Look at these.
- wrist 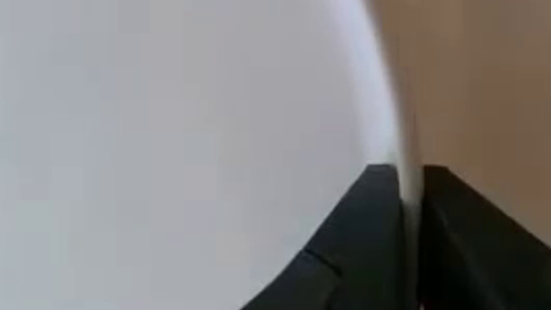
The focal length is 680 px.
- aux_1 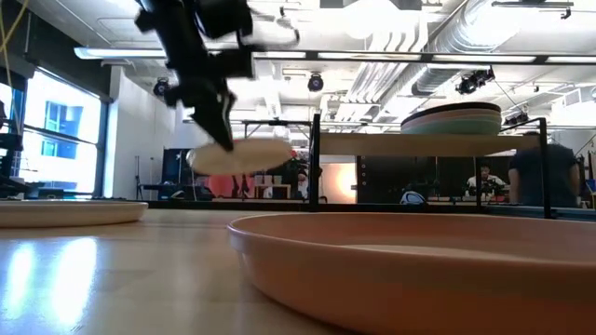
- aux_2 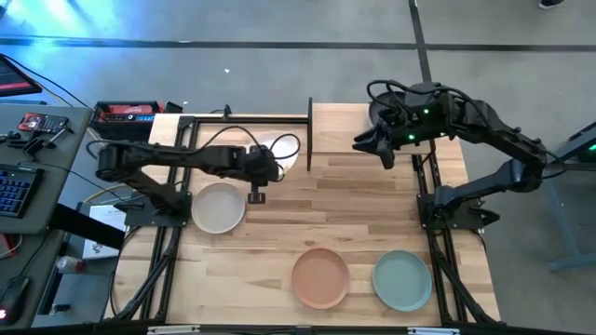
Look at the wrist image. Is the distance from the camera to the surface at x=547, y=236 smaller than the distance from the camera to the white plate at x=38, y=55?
Nope.
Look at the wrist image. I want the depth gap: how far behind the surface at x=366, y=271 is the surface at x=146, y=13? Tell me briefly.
The extra depth of the surface at x=146, y=13 over the surface at x=366, y=271 is 2.4 inches.
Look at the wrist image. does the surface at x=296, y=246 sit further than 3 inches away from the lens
Yep.
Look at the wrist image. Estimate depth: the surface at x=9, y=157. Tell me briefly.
The depth of the surface at x=9, y=157 is 6.1 inches.
